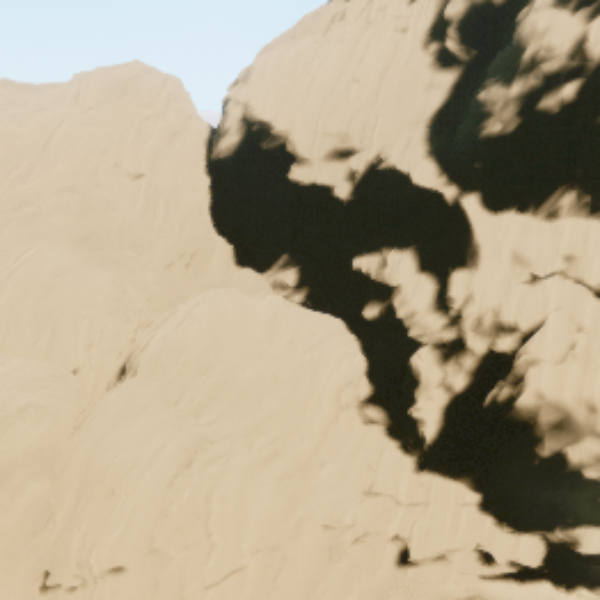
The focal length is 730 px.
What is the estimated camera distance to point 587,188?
39.5 metres

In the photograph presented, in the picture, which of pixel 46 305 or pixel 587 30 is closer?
pixel 587 30

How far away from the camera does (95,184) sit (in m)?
53.6

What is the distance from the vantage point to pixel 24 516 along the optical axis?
111 ft

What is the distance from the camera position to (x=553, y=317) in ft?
121

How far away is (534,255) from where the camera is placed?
39562 mm

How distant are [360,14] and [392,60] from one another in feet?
20.0

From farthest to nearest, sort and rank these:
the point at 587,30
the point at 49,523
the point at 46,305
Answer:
the point at 46,305 → the point at 587,30 → the point at 49,523

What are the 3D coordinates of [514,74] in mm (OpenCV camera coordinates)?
(11523, -11872, 40643)

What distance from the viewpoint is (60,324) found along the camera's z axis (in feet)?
144

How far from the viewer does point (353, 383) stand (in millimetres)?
45386

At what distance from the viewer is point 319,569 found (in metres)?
39.8

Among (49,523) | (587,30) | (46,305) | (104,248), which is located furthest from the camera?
(104,248)

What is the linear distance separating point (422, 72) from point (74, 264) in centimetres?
2560

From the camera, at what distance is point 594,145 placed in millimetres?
38622

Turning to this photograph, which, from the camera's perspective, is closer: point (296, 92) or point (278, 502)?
point (278, 502)

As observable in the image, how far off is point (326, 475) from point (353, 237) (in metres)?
16.5

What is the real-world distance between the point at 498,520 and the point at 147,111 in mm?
38910

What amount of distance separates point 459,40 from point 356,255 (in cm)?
1488

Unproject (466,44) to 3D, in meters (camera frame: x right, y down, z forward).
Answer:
(10.51, -15.80, 47.98)

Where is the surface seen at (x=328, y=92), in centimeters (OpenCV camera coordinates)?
(201, -1384, 5174)

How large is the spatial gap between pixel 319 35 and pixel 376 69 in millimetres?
8058

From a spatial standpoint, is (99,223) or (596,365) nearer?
(596,365)
